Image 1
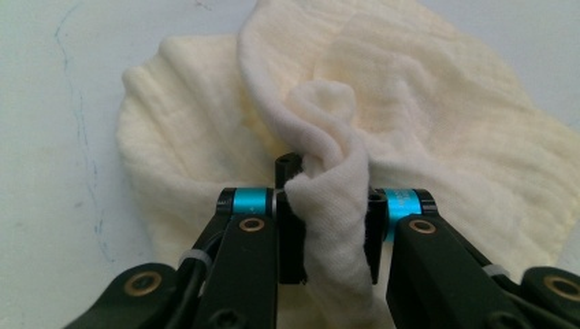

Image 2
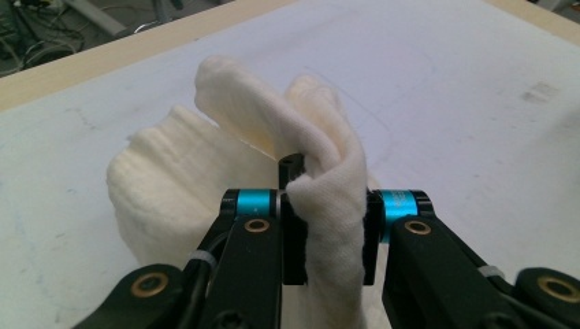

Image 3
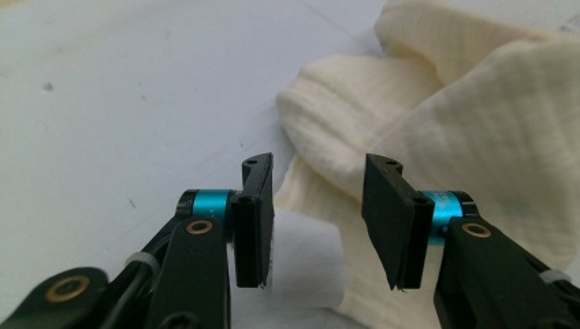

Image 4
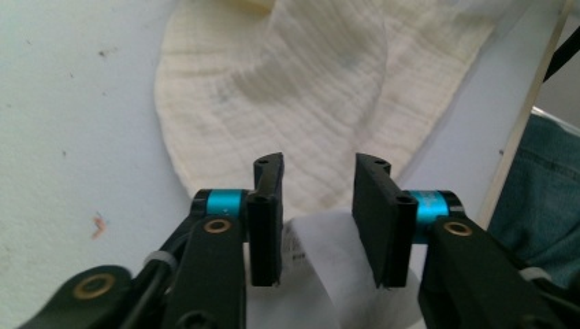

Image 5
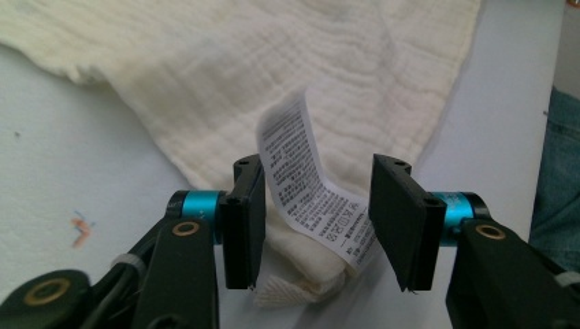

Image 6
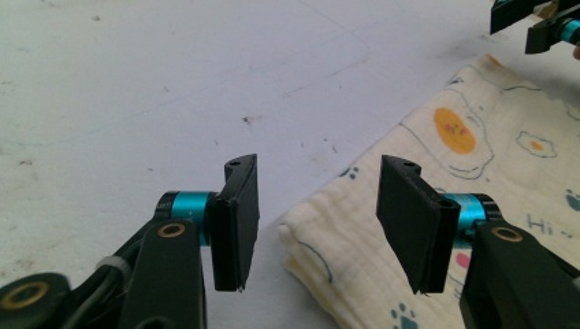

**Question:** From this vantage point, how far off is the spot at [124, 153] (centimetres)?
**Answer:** Approximately 15.8 centimeters.

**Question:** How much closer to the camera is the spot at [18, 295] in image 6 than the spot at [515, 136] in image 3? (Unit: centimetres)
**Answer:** 4.9 centimeters.

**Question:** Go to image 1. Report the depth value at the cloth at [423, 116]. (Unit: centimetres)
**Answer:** Approximately 12.0 centimeters.

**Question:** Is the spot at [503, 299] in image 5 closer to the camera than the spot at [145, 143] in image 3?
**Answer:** Yes.

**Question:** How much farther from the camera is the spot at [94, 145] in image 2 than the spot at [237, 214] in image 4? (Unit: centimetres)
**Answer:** 16.6 centimeters.

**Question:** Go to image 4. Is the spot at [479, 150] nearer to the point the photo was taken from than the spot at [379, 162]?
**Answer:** No.

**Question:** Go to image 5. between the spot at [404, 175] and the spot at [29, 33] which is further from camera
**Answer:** The spot at [29, 33].

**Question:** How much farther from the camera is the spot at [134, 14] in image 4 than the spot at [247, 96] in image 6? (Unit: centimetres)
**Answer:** 3.7 centimeters.

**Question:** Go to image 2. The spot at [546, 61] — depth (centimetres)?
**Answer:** Approximately 36.4 centimeters.

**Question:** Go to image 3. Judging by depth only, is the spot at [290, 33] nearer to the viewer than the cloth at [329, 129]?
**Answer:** No.

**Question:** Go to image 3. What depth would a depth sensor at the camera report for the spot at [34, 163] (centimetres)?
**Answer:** Approximately 15.9 centimeters.

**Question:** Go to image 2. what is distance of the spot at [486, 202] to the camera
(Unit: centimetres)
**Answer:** Approximately 24.2 centimeters.

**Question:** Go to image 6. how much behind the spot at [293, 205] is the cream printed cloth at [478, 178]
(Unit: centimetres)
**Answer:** Approximately 4.1 centimeters.

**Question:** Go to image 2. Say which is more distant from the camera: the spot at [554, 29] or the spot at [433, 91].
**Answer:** The spot at [554, 29].

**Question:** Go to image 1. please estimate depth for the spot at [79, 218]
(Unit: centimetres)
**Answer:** Approximately 11.5 centimeters.

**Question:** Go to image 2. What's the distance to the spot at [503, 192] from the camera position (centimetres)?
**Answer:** Approximately 24.9 centimeters.

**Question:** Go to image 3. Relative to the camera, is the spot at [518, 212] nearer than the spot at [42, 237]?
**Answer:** Yes.

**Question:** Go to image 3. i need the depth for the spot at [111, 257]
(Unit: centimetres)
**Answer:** Approximately 13.9 centimeters.

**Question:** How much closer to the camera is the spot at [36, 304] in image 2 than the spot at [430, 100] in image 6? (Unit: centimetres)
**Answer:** 5.4 centimeters.

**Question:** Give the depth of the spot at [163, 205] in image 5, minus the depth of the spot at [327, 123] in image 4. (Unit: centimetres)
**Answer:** -6.7 centimeters.

